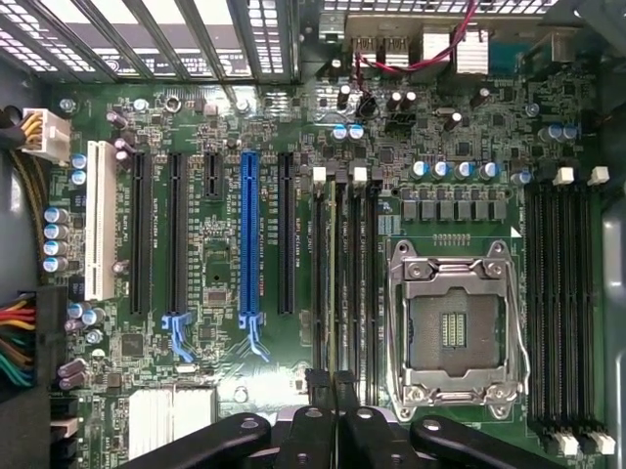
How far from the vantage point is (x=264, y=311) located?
219 millimetres

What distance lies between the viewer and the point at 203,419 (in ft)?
0.685

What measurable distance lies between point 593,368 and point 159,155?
0.280 meters

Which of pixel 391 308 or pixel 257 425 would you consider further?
pixel 391 308

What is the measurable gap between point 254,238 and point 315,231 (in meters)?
0.035

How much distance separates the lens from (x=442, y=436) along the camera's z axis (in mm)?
87

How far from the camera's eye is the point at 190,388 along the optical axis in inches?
8.50

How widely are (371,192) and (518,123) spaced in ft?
0.332

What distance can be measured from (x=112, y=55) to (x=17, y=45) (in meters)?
0.042

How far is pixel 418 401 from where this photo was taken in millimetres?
216

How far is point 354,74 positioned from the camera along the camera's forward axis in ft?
0.733

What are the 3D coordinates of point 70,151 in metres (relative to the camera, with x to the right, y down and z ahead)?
(-0.139, -0.050, 0.219)

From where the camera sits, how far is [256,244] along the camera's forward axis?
0.711 feet

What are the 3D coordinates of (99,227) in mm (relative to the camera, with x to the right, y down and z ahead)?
(-114, -6, 204)

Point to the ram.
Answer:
[332,283]

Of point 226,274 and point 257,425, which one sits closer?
point 257,425

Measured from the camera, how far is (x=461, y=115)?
22.6cm
